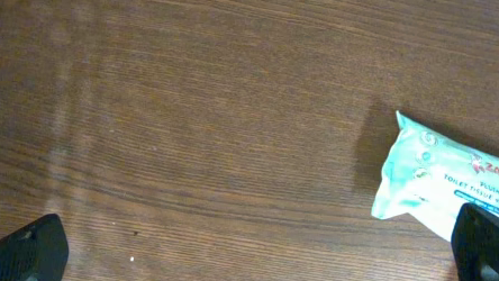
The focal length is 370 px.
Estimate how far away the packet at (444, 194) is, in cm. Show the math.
True size ≈ 6.9 cm
Opposite edges: (429, 229), (466, 146)
Size in pixels = √((466 - 429)² + (229 - 146)²) = 91 px
Distance = focal length × true size / size in pixels = 370 × 6.9 / 91 = 28.1 cm
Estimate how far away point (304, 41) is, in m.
0.308
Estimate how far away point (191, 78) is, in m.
0.298
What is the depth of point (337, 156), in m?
0.297
